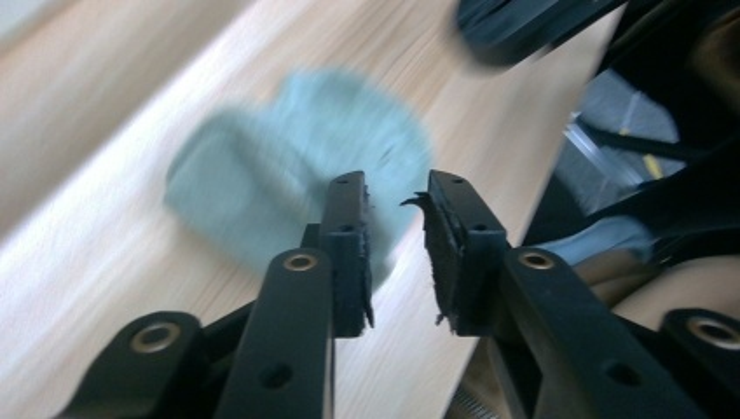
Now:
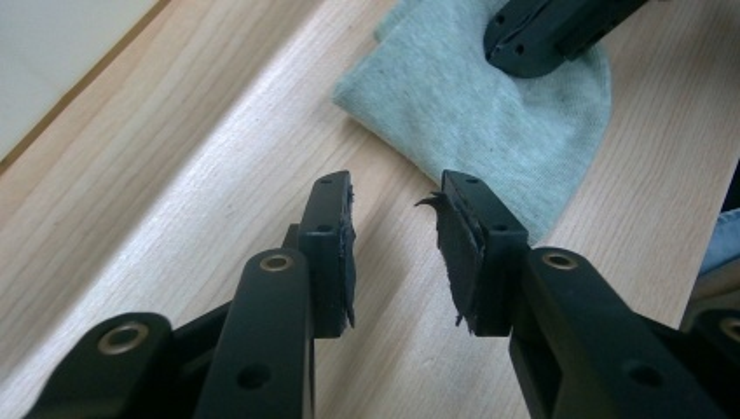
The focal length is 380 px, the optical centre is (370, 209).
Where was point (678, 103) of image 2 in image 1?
[486, 178]
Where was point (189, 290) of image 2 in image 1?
[28, 340]
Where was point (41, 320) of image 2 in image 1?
out of view
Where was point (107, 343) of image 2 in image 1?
on the gripper
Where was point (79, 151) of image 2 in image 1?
out of view
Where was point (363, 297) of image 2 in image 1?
hidden
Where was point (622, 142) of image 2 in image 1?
hidden
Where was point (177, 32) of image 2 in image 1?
[30, 73]
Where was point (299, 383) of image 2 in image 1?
on the gripper
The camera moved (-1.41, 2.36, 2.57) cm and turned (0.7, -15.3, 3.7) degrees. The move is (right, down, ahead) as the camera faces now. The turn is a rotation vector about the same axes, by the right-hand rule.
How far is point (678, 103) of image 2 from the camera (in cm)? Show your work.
Match in image 1: (486, 178)
Lens distortion: small
Without the rotation = (486, 178) rotated by (-0.7, 15.3, -3.7) degrees = (607, 167)
Parallax in x = 607 - 678 = -71 px
Pixels from centre = 607 - 370 = 237 px
Depth = (focal length * move right - pixels from centre * move ahead) / parallax = (380 * (-1.41) - 237 * 2.57) / (-71) = (-535.8 - 609.09) / (-71) = -1144.89 / (-71) = 16.1 cm
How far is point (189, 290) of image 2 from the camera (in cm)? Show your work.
Match in image 1: (28, 340)
Lens distortion: small
Without the rotation = (28, 340) rotated by (-0.7, 15.3, -3.7) degrees = (185, 338)
Parallax in y = 338 - 290 = 48 px
Pixels from centre = 338 - 209 = 129 px
Depth = (focal length * move down - pixels from centre * move ahead) / parallax = (380 * 2.36 - 129 * 2.57) / 48 = (896.8 - 331.53) / 48 = 565.27 / 48 = 11.8 cm
